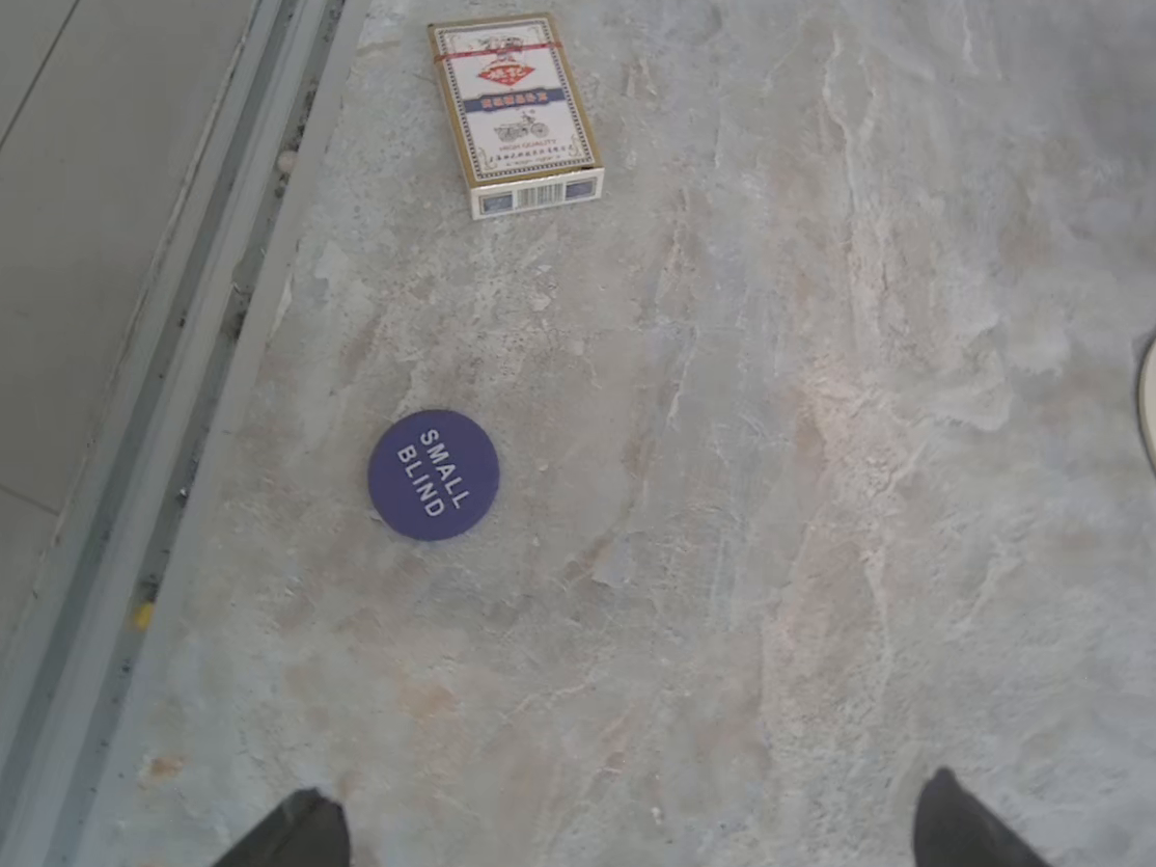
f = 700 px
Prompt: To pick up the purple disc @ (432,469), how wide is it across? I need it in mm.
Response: It measures about 46mm.

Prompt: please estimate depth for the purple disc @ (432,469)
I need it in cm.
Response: Approximately 25.8cm.

